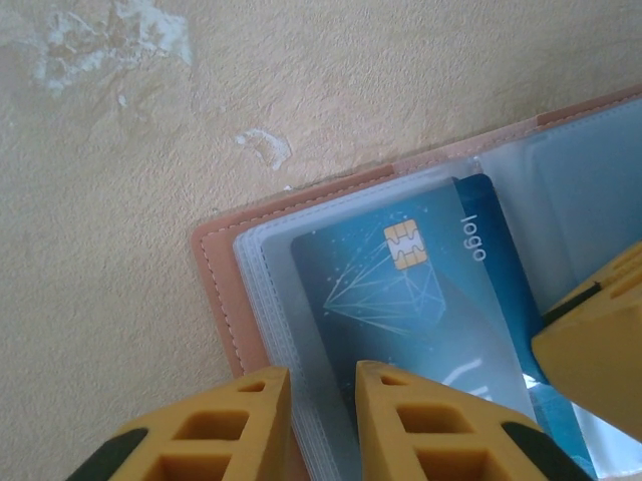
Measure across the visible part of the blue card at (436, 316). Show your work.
Physical span ≈ 5.5 cm
Opposite edges: (327, 355), (527, 284)
Apparent span = √((527 − 327)² + (355 − 284)²) = 212 px
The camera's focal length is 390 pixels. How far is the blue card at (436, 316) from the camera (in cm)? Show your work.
Distance = focal length × physical span / apparent span = 390 × 5.5 / 212 = 10.1 cm
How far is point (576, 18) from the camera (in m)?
0.118
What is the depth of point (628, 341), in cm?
6.9
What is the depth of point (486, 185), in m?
0.100
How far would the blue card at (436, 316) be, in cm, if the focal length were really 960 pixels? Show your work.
Distance = focal length × physical span / apparent span = 960 × 5.5 / 212 = 24.9 cm
